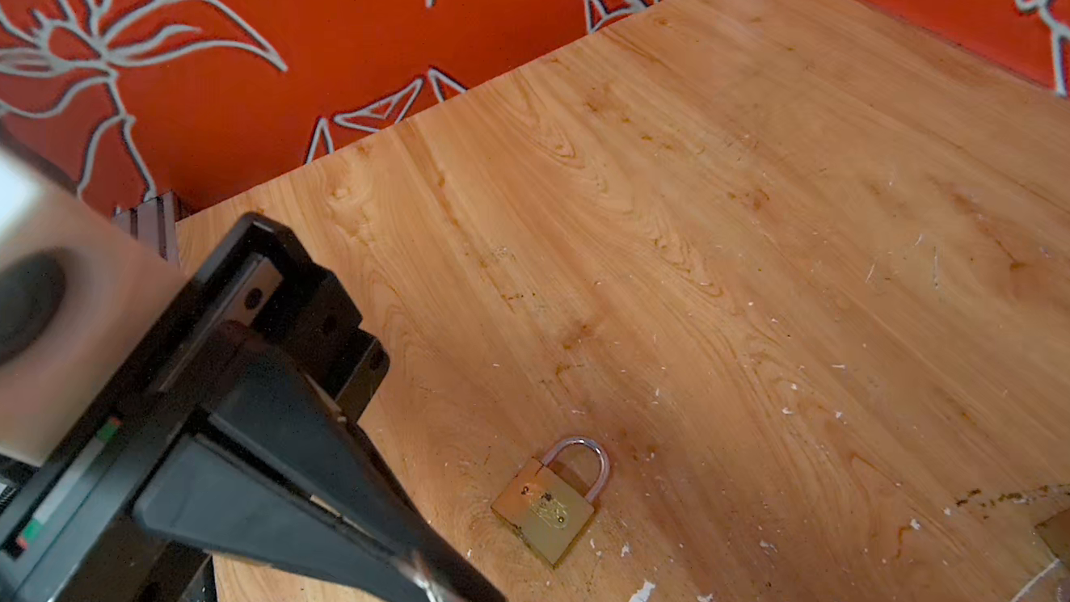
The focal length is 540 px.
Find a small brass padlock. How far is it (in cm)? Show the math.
Position in the image: (541, 505)
Edges: (527, 464), (589, 517)
Size in the image = sqrt((589 - 527)**2 + (517 - 464)**2) = 82 px
Physical size ~ 4.6 cm
Distance = focal length * physical size / size in the image = 540 * 4.6 / 82 = 30.3 cm
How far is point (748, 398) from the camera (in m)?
0.343
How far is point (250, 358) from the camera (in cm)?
12.8
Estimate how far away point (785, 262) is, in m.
0.393
